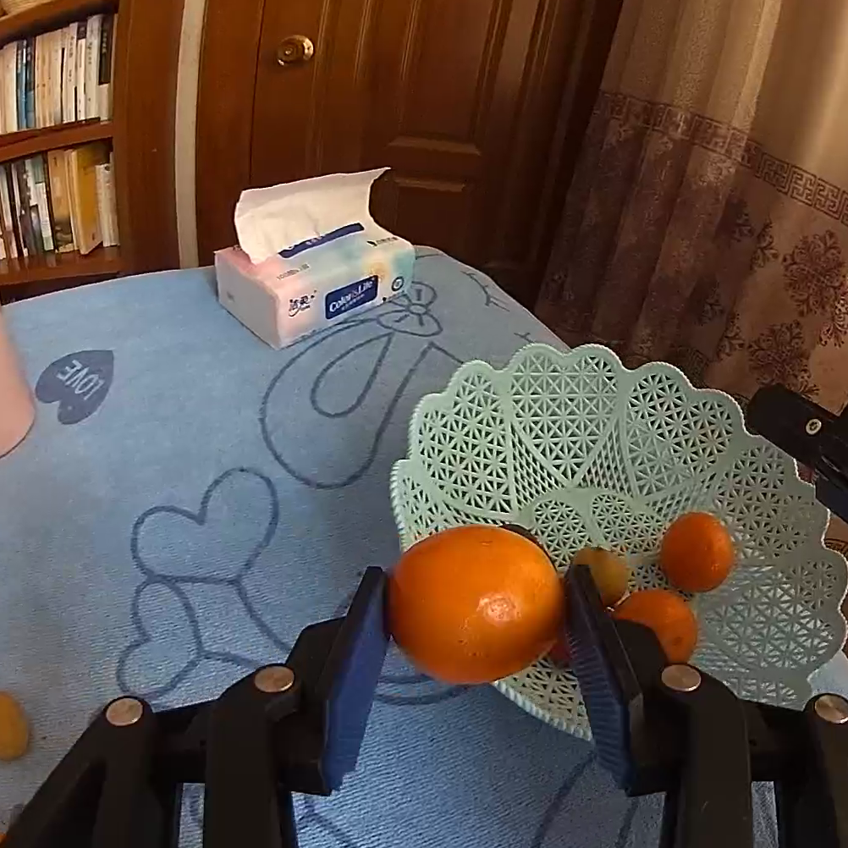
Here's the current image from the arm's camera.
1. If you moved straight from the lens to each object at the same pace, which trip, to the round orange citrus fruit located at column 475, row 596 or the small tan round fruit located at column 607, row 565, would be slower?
The small tan round fruit
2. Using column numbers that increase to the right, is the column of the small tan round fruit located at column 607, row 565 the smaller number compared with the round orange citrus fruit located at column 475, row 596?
No
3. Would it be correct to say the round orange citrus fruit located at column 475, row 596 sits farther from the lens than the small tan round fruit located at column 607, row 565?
No
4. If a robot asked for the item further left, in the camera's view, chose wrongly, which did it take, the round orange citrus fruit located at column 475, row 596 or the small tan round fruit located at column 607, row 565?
The small tan round fruit
